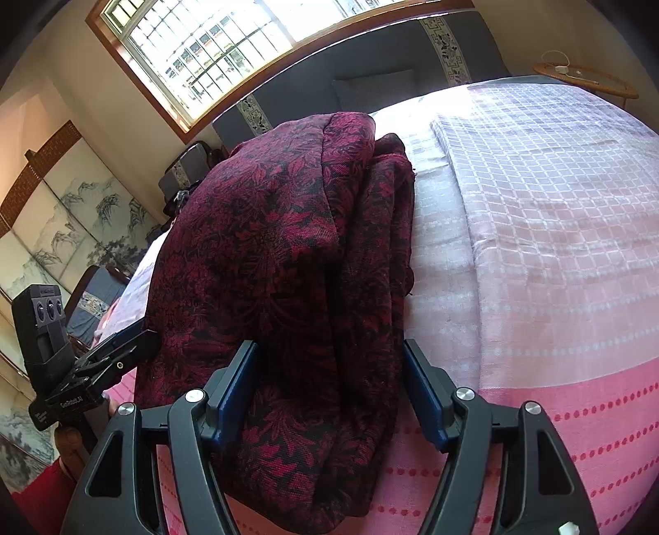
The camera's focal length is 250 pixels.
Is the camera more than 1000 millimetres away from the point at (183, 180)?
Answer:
yes
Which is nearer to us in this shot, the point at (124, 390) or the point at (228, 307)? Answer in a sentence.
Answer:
Looking at the point at (124, 390) and the point at (228, 307), what sits nearer the lens is the point at (228, 307).
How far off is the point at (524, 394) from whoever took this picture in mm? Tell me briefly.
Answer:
The point at (524, 394) sits 69 millimetres from the camera.
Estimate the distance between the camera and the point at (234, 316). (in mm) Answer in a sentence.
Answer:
From the viewpoint of this photo, the point at (234, 316) is 122 millimetres away.
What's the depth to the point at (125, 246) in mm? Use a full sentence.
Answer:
The distance from the camera to the point at (125, 246) comes out to 1597 millimetres.
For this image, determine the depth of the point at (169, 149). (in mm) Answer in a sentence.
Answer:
From the lens, the point at (169, 149) is about 1430 millimetres away.
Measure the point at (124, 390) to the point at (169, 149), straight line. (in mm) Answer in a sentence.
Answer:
The vector from the point at (124, 390) to the point at (169, 149) has a length of 1849 millimetres.
